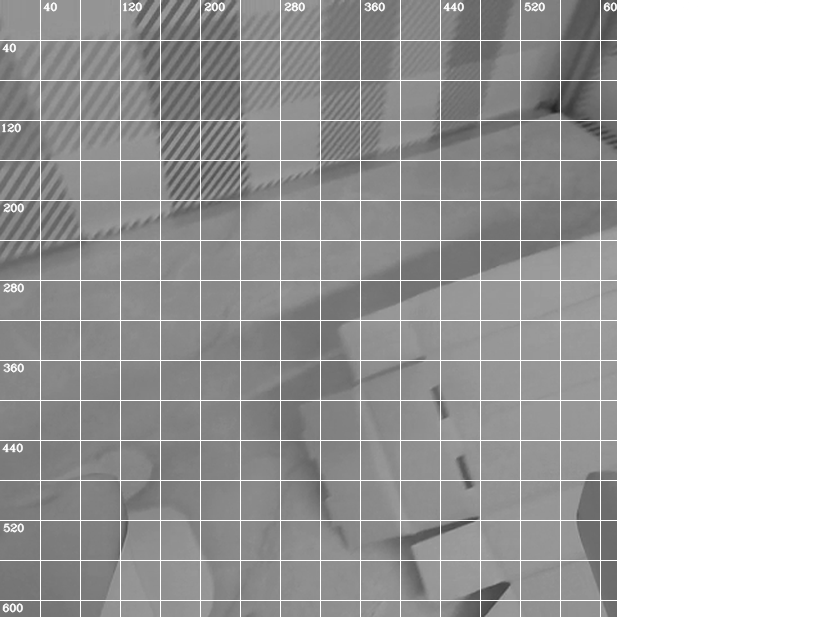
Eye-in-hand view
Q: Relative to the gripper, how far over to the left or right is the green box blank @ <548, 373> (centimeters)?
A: right 11.7
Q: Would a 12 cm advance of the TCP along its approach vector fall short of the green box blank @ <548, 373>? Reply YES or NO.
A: YES
